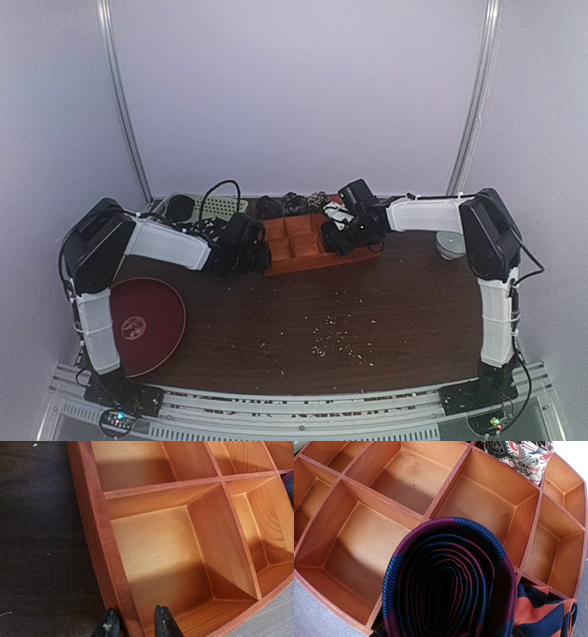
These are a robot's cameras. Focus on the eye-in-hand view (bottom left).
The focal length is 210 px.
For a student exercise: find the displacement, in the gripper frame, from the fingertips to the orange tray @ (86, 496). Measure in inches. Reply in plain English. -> Go 1.1 inches left, 1.9 inches up and 1.4 inches forward.
